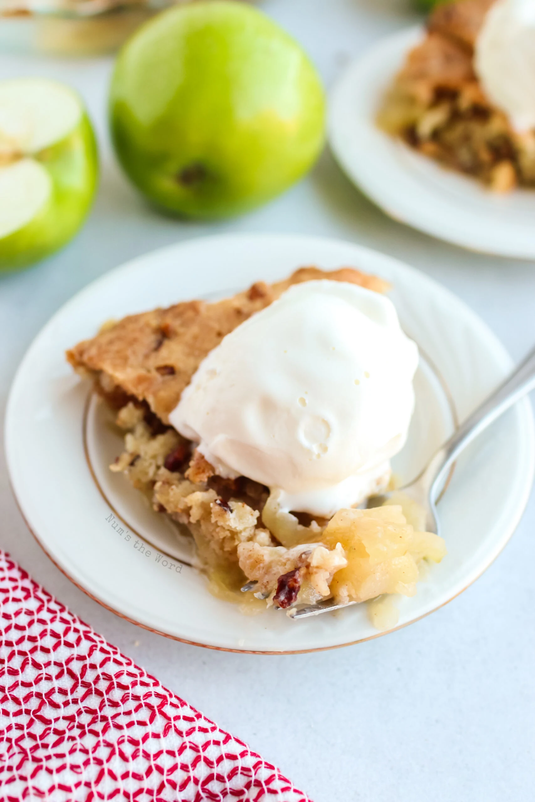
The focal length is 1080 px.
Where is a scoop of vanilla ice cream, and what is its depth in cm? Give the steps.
Location: (306, 396)
Edges: (212, 463), (400, 329)
Apparent size = sqrt((400 - 212)^2 + (463 - 329)^2) = 231 px
True size: about 7.5 cm
Distance from the camera = focal length * true size / apparent size = 1080 * 7.5 / 231 = 35.1 cm
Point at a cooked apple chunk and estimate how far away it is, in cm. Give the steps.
Location: (378, 553)
Edges: (328, 548), (445, 548)
Apparent size = 445 - 328 = 117 px
True size: about 3.6 cm
Distance from the camera = focal length * true size / apparent size = 1080 * 3.6 / 117 = 33.2 cm
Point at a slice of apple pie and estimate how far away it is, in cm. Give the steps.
Location: (227, 495)
Edges: (121, 321), (359, 601)
Apparent size = sqrt((359 - 121)^2 + (601 - 321)^2) = 367 px
True size: about 12.2 cm
Distance from the camera = focal length * true size / apparent size = 1080 * 12.2 / 367 = 35.9 cm
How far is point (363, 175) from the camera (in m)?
0.498
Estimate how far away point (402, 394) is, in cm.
35.8
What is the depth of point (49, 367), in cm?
39.9
